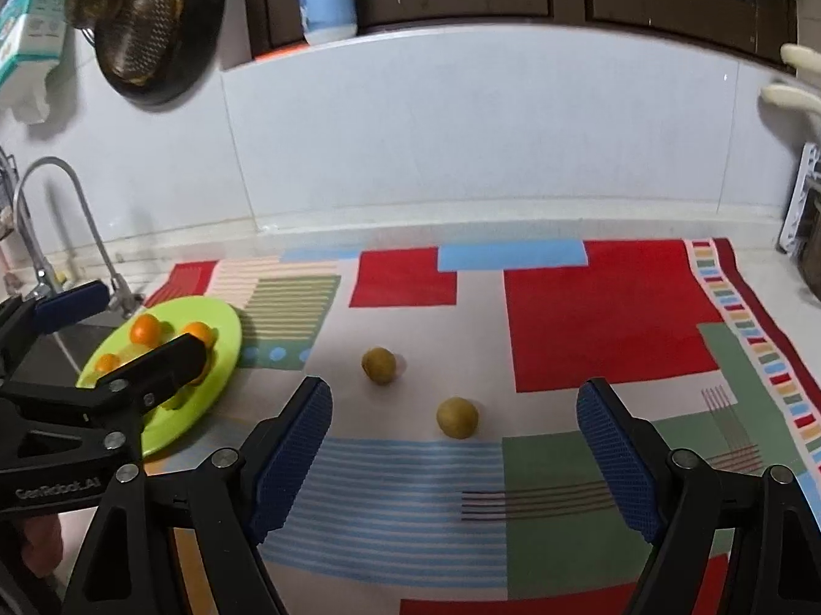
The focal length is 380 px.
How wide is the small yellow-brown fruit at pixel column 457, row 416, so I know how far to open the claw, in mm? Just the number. 27
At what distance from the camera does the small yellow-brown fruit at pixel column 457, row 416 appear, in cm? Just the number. 22.8
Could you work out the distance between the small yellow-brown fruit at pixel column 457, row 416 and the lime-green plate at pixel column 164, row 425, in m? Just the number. 0.239
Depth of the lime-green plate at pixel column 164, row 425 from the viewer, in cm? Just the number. 22.1
